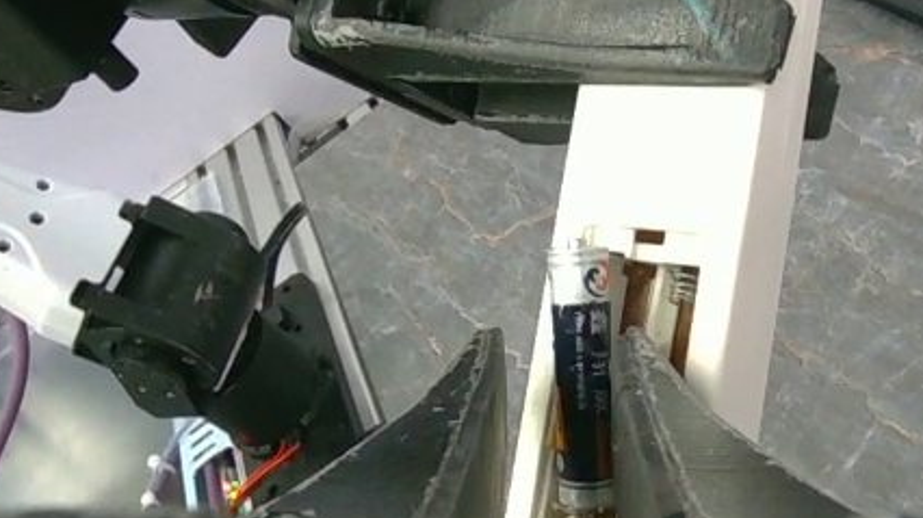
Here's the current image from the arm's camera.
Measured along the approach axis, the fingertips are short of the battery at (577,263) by 0.012 meters.
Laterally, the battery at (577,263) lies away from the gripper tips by 0.003 meters right.
